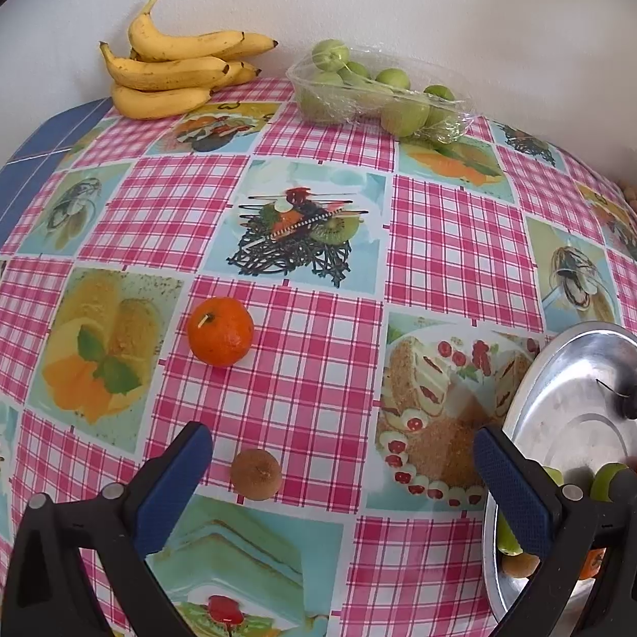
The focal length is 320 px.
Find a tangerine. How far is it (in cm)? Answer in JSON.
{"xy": [219, 325], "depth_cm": 14.8}
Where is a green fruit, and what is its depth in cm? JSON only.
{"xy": [395, 78], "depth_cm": 26.3}
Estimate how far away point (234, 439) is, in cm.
15.5
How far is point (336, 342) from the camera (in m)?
0.18
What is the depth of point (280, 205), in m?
0.22
